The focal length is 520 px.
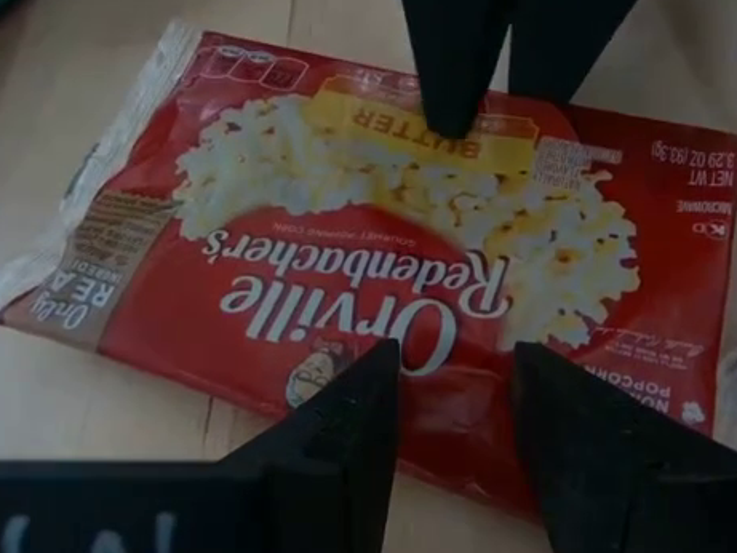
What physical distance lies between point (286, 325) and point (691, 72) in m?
0.13

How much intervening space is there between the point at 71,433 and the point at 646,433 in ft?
0.39

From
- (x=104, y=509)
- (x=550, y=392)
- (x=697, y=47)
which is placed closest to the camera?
(x=104, y=509)

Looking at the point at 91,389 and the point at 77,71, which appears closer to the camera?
the point at 91,389

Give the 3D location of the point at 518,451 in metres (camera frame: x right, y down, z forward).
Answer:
(0.029, 0.034, 0.097)

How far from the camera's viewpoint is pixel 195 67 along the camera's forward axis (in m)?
0.15

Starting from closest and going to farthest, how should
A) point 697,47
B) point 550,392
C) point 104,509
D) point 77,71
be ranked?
1. point 104,509
2. point 550,392
3. point 697,47
4. point 77,71

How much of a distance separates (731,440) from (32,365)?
0.508 feet

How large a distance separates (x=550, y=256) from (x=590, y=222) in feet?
0.04

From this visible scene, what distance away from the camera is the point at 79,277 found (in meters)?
0.13

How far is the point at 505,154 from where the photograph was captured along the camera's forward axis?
123 mm

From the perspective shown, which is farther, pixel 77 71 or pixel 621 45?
pixel 77 71

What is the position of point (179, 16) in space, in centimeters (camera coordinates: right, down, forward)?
(-6.4, -8.9, 18.4)

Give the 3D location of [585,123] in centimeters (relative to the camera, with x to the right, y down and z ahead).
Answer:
(5.4, -3.8, 12.3)

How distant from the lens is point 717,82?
0.428ft

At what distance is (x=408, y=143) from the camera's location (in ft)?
0.42

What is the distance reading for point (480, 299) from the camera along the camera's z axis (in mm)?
110

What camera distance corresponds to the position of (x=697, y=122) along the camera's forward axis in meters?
0.13

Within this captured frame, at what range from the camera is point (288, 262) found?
0.12 meters

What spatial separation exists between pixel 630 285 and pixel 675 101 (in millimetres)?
61

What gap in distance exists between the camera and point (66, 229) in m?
0.14

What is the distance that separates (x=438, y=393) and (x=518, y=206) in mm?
47

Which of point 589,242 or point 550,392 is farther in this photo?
point 589,242
